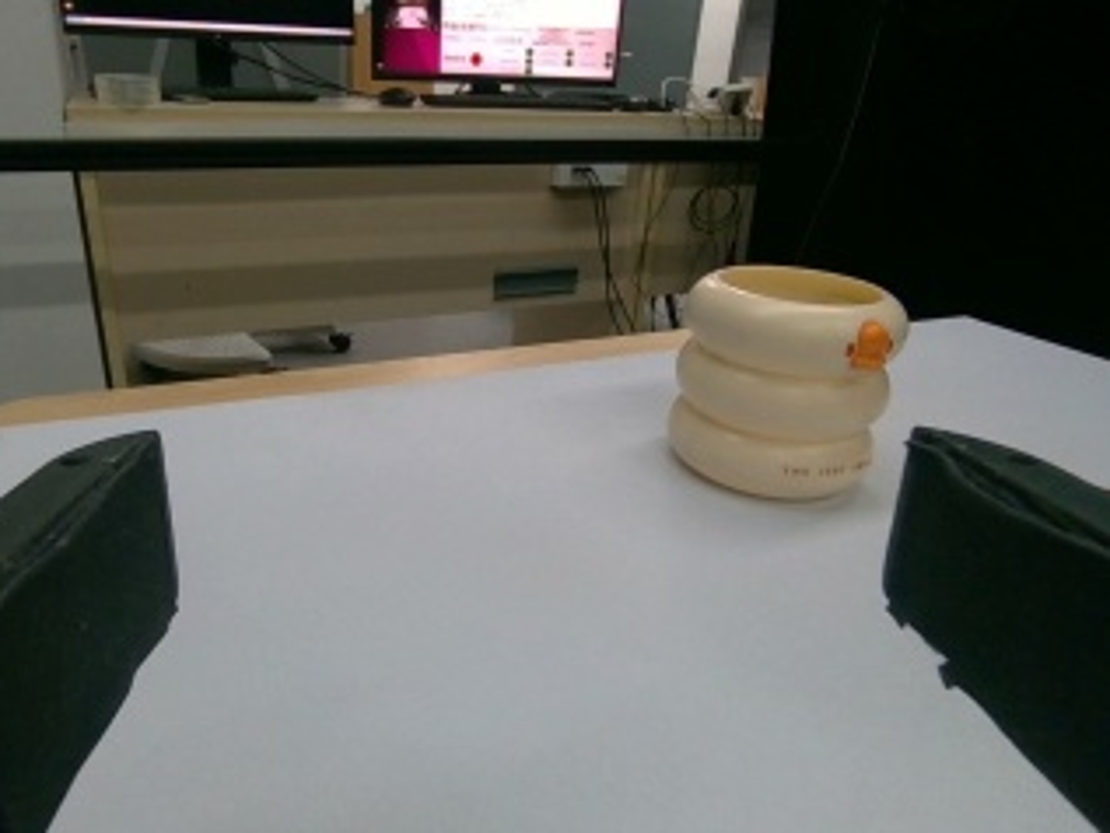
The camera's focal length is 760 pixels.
Planning a pinch grasp: is the cup seen at (793, 348) narrower than the 4 cm finger gap?
Answer: No.
The monitor seen at (484, 40) and the cup seen at (793, 348): which is further from the camera?
Answer: My answer is the monitor.
